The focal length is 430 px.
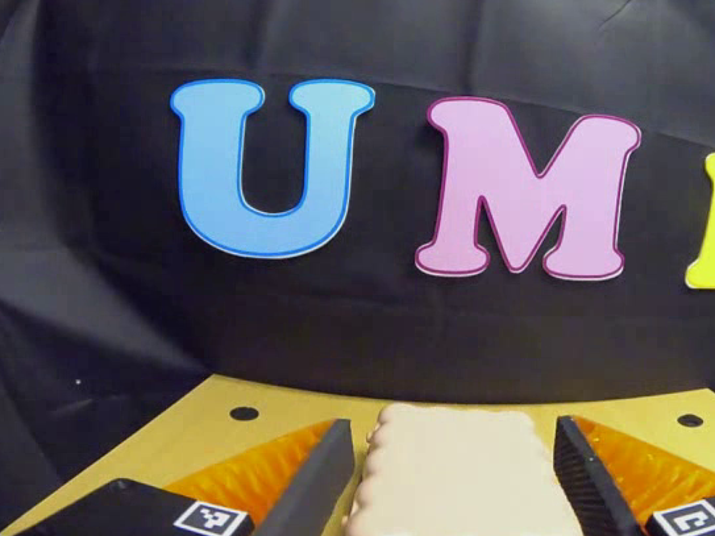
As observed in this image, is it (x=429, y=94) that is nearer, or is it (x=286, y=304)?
(x=429, y=94)

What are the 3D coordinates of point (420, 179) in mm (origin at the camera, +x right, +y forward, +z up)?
(92, 611, 149)

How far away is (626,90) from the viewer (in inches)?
21.09

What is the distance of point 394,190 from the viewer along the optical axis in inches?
24.33

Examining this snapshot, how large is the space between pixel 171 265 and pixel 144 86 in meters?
0.35

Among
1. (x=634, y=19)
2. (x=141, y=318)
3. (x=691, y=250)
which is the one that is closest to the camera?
(x=634, y=19)

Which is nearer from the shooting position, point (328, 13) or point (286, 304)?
point (328, 13)

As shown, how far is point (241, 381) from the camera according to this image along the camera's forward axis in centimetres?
86.9

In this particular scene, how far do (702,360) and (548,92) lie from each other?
72.4cm

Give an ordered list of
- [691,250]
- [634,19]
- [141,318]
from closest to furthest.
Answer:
[634,19], [691,250], [141,318]

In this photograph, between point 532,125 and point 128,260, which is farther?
point 128,260

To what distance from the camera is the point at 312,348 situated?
2.467 feet

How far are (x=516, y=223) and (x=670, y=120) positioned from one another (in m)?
0.36

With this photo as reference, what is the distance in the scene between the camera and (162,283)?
29.00 inches

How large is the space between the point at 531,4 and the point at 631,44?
0.20m

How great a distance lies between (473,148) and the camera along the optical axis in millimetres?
590

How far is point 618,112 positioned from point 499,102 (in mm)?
210

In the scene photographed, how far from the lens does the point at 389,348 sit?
2.380 ft

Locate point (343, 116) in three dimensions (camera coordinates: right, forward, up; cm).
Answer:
(-2.9, 58.1, 24.8)

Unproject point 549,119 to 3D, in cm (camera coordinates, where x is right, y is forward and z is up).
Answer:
(29.1, 56.6, 26.3)

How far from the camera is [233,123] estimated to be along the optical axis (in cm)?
58.9

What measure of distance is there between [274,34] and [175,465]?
2.517 feet

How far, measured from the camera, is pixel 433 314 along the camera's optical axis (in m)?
0.68
